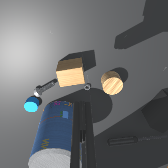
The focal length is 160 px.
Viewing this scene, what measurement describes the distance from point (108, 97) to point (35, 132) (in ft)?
0.560

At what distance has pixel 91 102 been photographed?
11.89 inches

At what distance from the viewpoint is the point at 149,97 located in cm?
30.0

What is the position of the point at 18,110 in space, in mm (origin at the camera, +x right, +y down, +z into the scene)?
(-125, 52, 305)

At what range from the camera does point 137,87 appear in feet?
0.945

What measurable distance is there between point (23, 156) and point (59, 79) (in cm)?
25.4

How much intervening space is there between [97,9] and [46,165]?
22.3 cm

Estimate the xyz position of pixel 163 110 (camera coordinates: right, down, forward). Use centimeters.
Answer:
(13.1, 4.3, 26.8)

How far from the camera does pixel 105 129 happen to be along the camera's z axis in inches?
13.33

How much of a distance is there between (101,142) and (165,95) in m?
0.169

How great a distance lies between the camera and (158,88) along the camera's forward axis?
0.954ft

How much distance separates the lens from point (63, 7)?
21.7 cm

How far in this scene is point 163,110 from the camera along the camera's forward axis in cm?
26.7

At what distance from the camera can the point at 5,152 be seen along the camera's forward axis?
36.7 centimetres

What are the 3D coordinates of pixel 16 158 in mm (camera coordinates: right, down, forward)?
(-161, 177, 377)

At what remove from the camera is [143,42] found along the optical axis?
24.7cm
